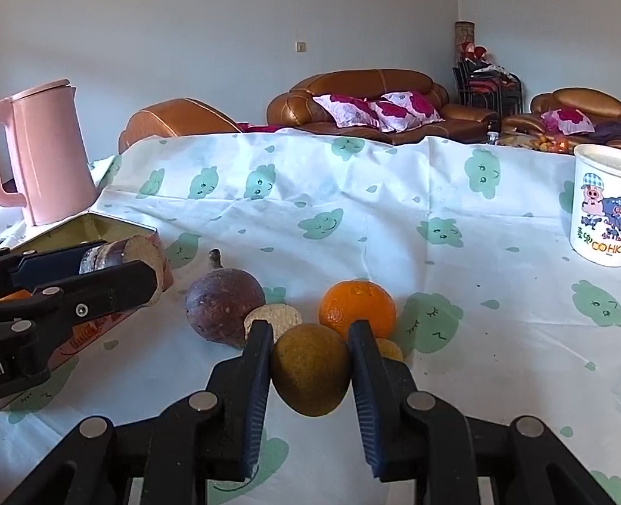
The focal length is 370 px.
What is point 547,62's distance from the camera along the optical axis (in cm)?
311.5

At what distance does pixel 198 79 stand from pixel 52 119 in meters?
2.283

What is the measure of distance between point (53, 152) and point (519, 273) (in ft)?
2.024

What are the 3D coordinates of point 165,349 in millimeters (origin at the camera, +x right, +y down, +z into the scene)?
(-98, 66, 228)

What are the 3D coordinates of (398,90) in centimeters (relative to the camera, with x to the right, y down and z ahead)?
(82.9, -150.5, 312.4)

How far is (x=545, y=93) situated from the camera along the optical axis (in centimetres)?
327.3

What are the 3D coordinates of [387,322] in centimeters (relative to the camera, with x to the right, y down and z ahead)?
(4.5, 4.1, 20.8)

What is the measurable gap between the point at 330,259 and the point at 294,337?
0.211m

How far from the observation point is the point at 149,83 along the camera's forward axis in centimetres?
219.3

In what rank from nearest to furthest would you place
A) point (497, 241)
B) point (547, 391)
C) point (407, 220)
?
point (547, 391)
point (497, 241)
point (407, 220)

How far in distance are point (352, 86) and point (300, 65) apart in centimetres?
48.6

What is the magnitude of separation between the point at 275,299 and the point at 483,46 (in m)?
4.839

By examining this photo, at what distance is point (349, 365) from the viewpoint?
0.106m

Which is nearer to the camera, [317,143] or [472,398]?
[472,398]

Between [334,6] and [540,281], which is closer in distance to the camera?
[540,281]

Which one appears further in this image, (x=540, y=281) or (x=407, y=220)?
(x=407, y=220)

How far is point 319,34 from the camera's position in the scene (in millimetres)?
2826

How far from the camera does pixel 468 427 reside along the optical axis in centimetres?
6.9

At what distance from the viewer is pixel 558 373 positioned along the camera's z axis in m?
0.175

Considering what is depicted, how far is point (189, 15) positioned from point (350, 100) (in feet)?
4.544

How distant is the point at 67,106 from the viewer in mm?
447

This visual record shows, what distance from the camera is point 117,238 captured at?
338 mm

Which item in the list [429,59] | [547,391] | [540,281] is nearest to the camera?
[547,391]
